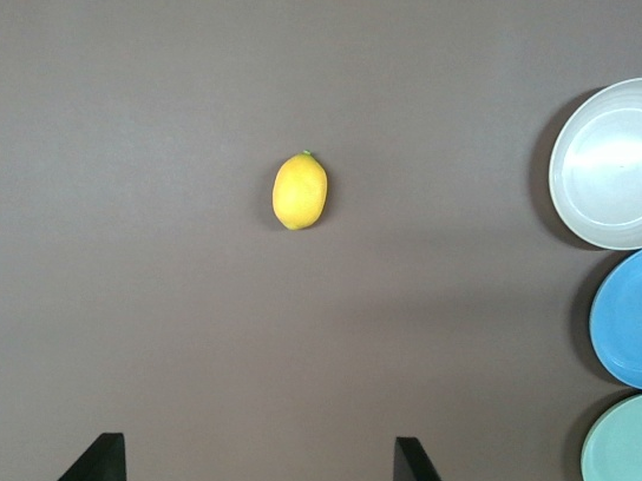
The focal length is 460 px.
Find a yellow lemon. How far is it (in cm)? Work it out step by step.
Pixel: (301, 191)
Edges: (293, 230), (307, 151)
Size in pixels = √((307 − 293)² + (230 − 151)²) = 80 px
Physical size ≈ 9.3 cm
Depth = focal length × physical size / size in pixels = 460 × 9.3 / 80 = 53.5 cm
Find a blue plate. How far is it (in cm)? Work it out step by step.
Pixel: (633, 317)
Edges: (626, 259), (626, 383)
Size in pixels = 383 − 259 = 124 px
Physical size ≈ 16.3 cm
Depth = focal length × physical size / size in pixels = 460 × 16.3 / 124 = 60.5 cm
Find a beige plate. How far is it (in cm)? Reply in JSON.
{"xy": [614, 164], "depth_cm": 54.9}
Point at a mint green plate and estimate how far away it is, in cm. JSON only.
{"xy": [628, 460], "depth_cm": 61.6}
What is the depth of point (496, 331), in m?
0.600
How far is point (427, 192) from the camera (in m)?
0.569
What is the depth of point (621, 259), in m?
0.579
